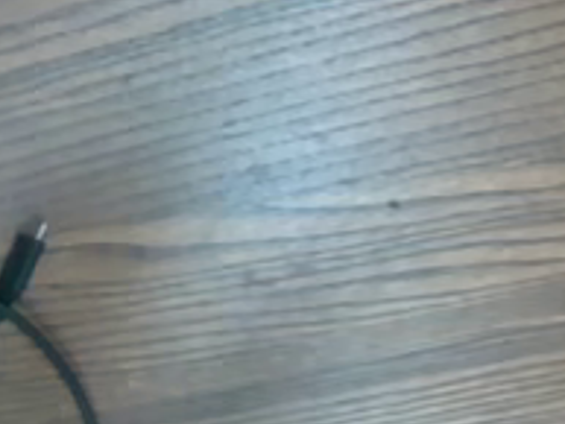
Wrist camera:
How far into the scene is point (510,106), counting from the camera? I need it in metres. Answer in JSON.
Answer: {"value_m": 0.414}
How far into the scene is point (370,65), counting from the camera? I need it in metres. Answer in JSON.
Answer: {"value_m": 0.407}
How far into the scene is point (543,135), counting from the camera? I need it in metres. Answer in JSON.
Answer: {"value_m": 0.415}
